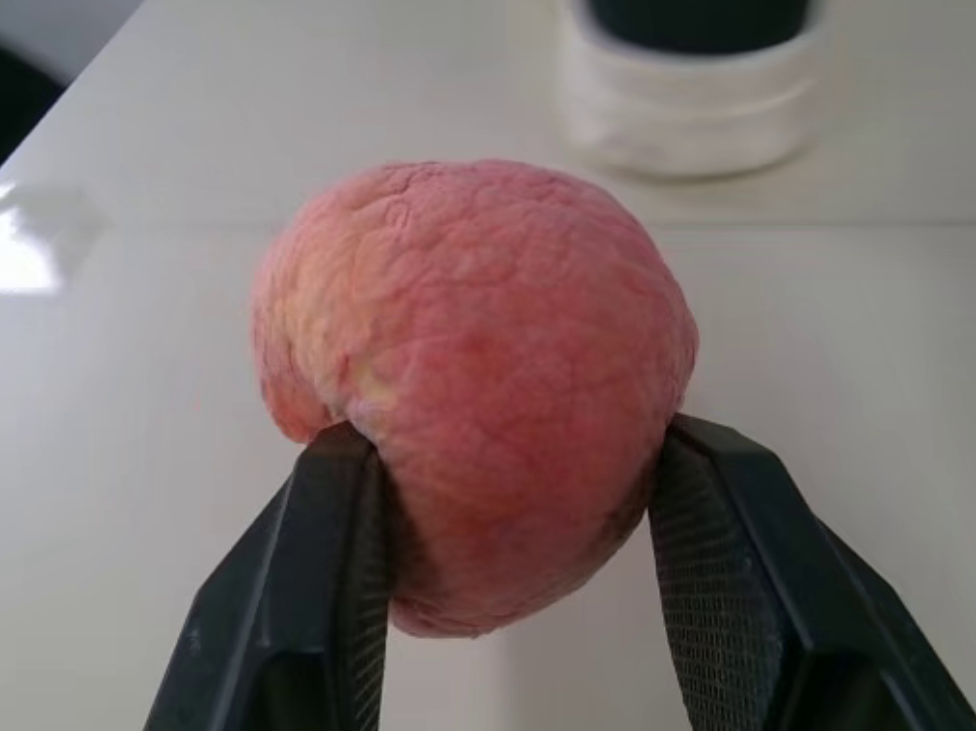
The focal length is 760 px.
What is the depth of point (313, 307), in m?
0.087
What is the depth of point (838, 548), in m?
0.067
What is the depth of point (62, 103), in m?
0.366
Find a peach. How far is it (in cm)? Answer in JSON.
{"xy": [477, 382], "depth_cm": 7.8}
